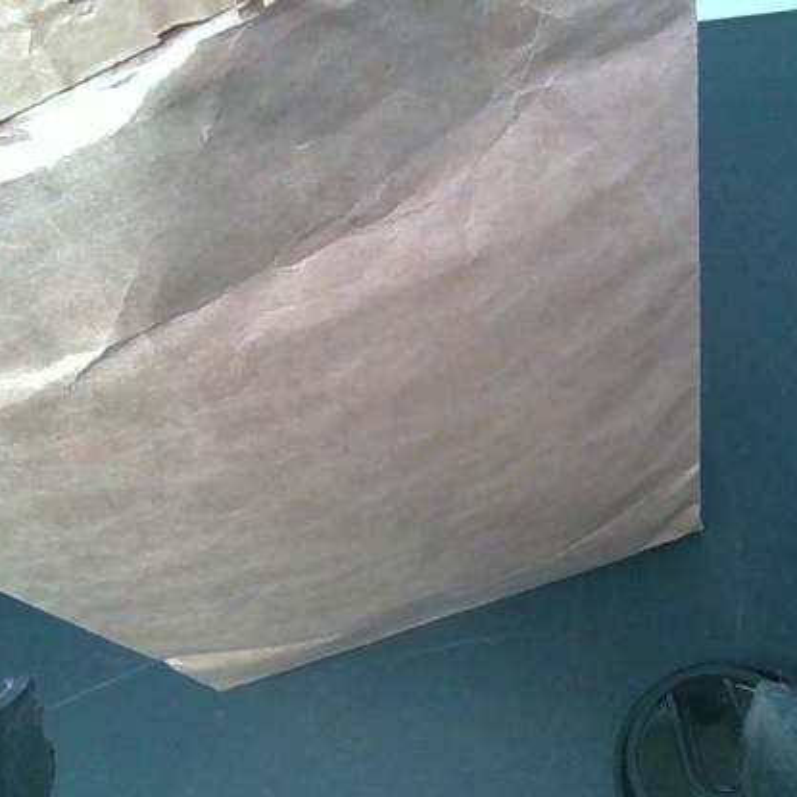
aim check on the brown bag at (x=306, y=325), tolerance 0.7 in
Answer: No.
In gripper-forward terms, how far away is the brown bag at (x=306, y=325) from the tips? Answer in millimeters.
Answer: 100 mm.
